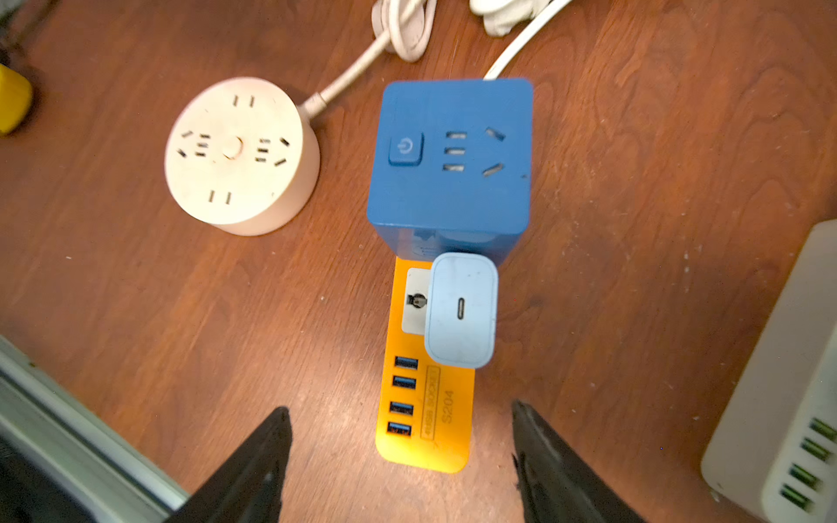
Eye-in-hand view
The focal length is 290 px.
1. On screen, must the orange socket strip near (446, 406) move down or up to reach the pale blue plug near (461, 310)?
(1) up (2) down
(1) up
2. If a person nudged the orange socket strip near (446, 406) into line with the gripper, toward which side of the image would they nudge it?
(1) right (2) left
(2) left
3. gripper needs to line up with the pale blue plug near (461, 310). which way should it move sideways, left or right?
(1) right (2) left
(1) right
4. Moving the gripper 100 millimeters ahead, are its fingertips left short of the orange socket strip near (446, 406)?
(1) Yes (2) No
(2) No
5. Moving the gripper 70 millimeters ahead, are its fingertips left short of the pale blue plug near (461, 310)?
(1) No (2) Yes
(1) No
